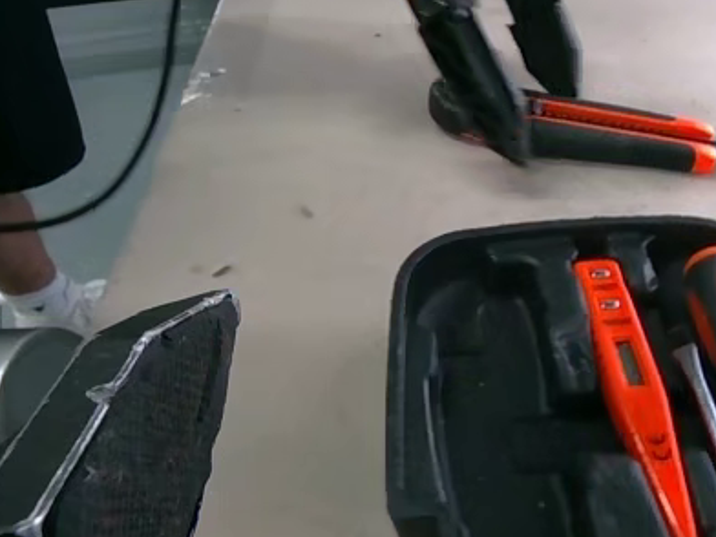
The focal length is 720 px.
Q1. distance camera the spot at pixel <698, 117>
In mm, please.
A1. 317

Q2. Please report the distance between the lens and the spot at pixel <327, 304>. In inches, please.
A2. 10.4

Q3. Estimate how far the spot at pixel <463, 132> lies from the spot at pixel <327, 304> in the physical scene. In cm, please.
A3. 11.0

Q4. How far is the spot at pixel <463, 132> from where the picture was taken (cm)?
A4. 32.2

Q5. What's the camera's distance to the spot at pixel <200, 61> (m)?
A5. 0.385

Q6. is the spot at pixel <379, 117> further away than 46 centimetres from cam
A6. No

